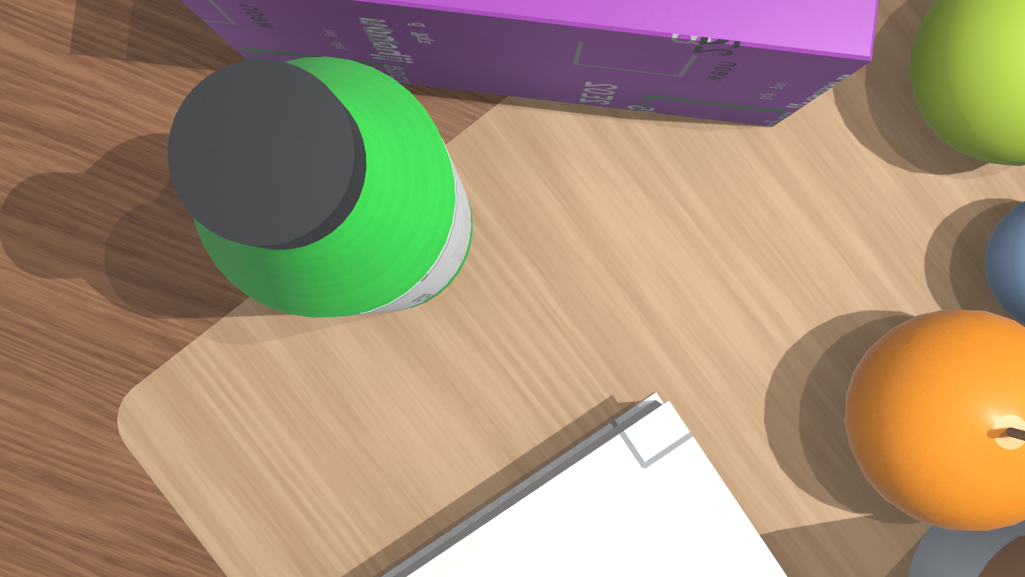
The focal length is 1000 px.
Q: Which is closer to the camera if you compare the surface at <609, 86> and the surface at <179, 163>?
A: Should be the surface at <179, 163>.
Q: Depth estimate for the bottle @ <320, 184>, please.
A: I'd say 16.0 centimetres.
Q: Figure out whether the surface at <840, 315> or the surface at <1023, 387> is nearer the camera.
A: Should be the surface at <1023, 387>.
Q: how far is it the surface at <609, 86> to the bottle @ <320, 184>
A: Just about 14.9 centimetres.
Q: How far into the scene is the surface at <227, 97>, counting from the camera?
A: Looks like 16.0 centimetres.
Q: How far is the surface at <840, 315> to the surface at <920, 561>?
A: I'd say 8.1 centimetres.
